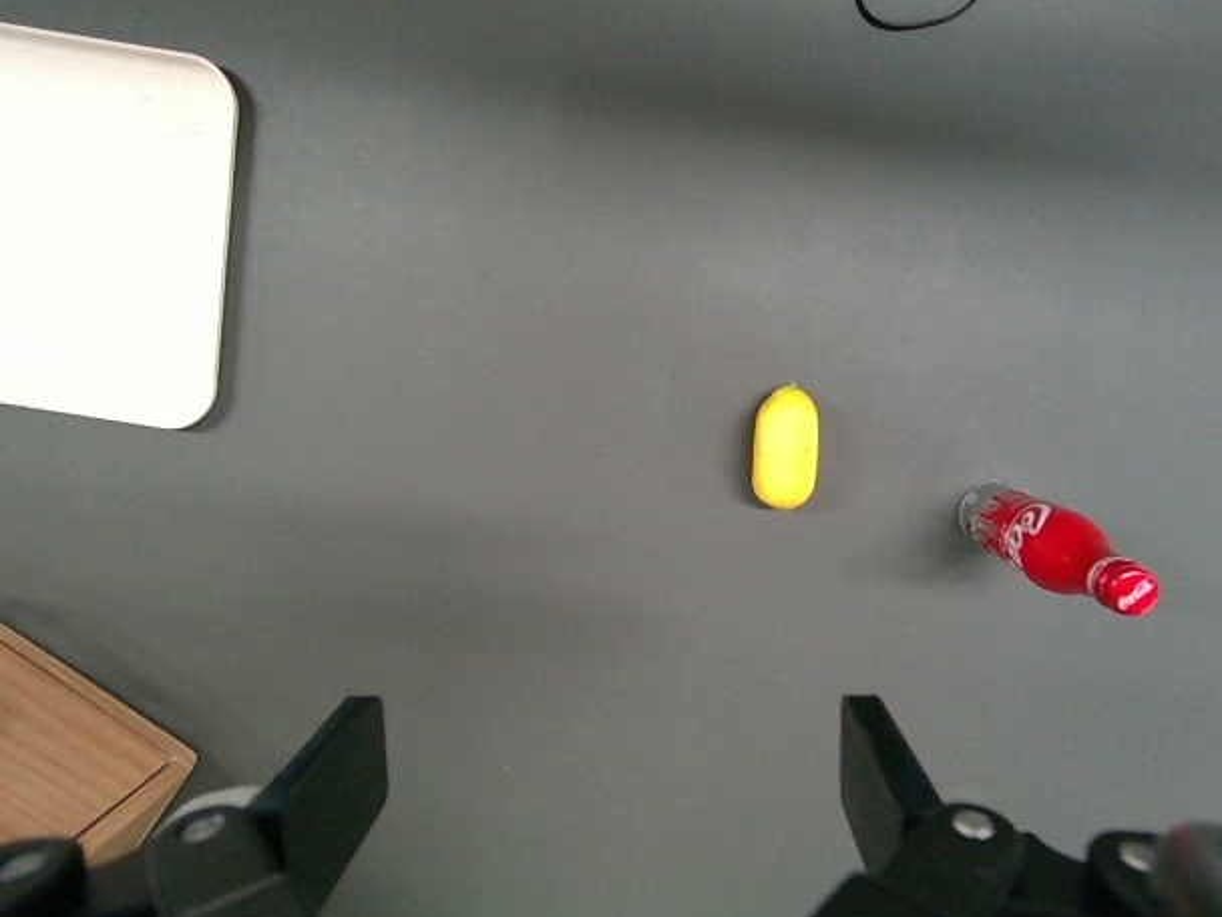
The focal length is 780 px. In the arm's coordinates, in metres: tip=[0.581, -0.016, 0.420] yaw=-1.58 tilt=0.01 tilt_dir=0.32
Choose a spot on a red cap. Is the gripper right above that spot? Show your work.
Red cap: at (1128, 590)
Going straight down, the gripper lands at: (643, 448)
Gap right in the picture ≈ 0.256 m
Gap up in the picture ≈ -0.057 m
Picture right, in the arm's axes = (cos(yaw), sin(yaw)) = (cos(-1.58), sin(-1.58)) = (-0.009, -1.000)
Picture up, in the arm's axes = (-sin(yaw), cos(yaw)) = (1.000, -0.009)
Move = gap right × picture right + gap up × picture up = 0.256 × (-0.009, -1.000) + (-0.057) × (1.000, -0.009) = (-0.059, -0.255) m
Target = tip + move = (0.581, -0.016) + (-0.059, -0.255) = (0.522, -0.271) m
Length of the move = √((-0.059)² + (-0.255)²) = 0.262 m
Lined up (within 0.02 m)? 0.262 ≥ 0.02, so no
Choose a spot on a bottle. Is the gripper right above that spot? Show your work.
Bottle: at (1052, 543)
Going straight down, the gripper lands at: (643, 448)
Gap right in the picture ≈ 0.242 m
Gap up in the picture ≈ -0.046 m
Picture right, in the arm's axes = (cos(yaw), sin(yaw)) = (cos(-1.58), sin(-1.58)) = (-0.009, -1.000)
Picture up, in the arm's axes = (-sin(yaw), cos(yaw)) = (1.000, -0.009)
Move = gap right × picture right + gap up × picture up = 0.242 × (-0.009, -1.000) + (-0.046) × (1.000, -0.009) = (-0.048, -0.242) m
Target = tip + move = (0.581, -0.016) + (-0.048, -0.242) = (0.533, -0.258) m
Length of the move = √((-0.048)² + (-0.242)²) = 0.247 m
Lined up (within 0.02 m)? 0.247 ≥ 0.02, so no
